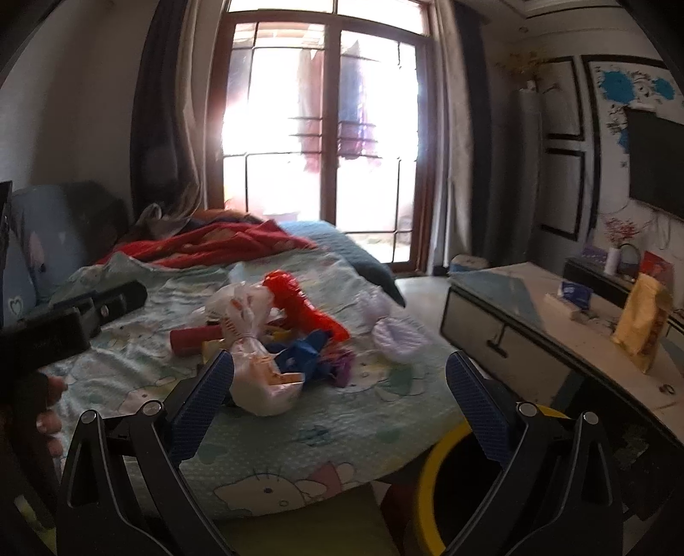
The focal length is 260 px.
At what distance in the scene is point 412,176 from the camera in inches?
79.40

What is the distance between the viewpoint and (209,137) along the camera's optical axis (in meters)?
1.408

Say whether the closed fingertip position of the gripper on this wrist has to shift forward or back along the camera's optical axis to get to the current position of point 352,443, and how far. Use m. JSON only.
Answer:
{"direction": "forward", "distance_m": 0.072}

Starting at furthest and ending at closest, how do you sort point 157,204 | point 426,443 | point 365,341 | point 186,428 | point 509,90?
point 509,90 > point 157,204 > point 365,341 > point 426,443 > point 186,428

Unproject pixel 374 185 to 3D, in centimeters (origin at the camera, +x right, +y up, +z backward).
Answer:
(26.5, 75.2, -196.4)

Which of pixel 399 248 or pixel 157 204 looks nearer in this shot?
pixel 157 204

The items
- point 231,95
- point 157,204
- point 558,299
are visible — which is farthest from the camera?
point 231,95

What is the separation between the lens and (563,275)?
141.5 centimetres

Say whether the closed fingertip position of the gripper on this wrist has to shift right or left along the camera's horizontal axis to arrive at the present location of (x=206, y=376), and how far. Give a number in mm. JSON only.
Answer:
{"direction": "left", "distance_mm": 51}

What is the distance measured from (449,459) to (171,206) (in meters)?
1.519

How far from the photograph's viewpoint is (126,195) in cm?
124.3

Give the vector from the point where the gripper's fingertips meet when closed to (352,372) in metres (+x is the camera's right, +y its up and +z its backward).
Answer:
(0.013, -0.071, -0.166)

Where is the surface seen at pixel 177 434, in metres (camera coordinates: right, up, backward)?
(-0.049, -0.046, -0.057)

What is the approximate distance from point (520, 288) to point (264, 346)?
1.012 metres

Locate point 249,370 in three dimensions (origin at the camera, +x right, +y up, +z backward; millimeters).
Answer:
(-73, -71, -191)

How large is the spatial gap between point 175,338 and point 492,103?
2583mm

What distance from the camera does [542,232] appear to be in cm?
188.3

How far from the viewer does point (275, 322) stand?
0.357 metres

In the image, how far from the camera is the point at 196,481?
0.471ft

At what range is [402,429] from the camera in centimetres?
21.7

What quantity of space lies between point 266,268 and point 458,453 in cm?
53.6

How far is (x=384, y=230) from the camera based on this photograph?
2134 mm

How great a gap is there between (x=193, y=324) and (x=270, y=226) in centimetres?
50.5

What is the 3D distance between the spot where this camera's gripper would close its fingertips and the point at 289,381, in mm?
117

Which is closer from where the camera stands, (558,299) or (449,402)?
(449,402)

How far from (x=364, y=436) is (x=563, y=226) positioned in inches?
99.77

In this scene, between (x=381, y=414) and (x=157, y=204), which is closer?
(x=381, y=414)
